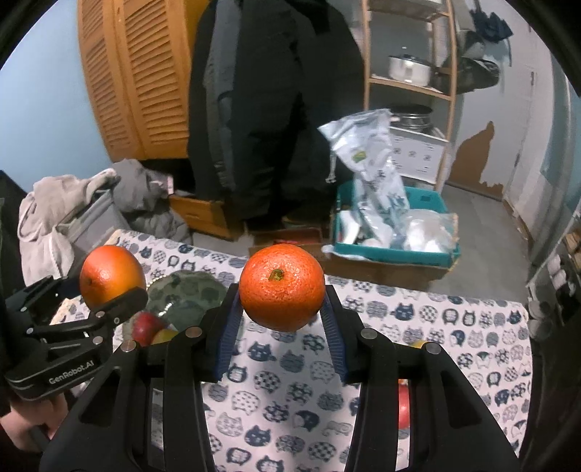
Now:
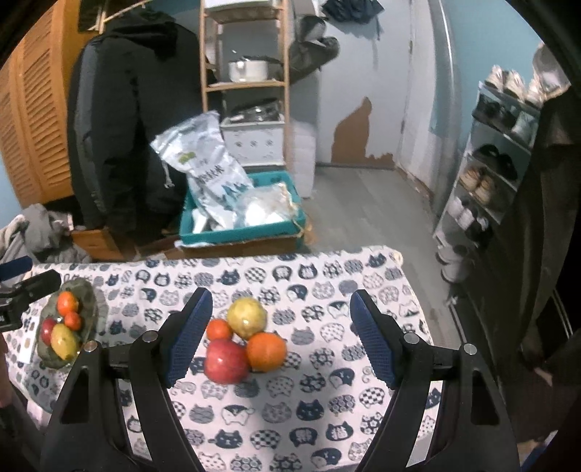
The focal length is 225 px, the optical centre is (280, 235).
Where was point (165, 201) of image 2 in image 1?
[306, 191]
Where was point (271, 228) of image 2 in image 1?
[429, 257]
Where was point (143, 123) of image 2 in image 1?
[302, 99]
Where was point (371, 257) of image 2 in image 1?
[511, 313]
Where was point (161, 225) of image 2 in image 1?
[283, 211]
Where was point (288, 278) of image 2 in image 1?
[454, 322]
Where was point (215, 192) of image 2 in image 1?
[382, 203]
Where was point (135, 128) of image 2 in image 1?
[293, 102]
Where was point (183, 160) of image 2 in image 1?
[357, 158]
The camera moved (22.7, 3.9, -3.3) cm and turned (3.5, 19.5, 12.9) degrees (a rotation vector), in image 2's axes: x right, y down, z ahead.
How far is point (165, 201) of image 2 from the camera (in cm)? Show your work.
In image 1: (306, 191)
Lens distortion: too large to triangulate
Depth ≈ 68.8 cm
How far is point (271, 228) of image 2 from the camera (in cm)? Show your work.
In image 1: (429, 257)
Lens distortion: too large to triangulate
Depth ≈ 59.1 cm
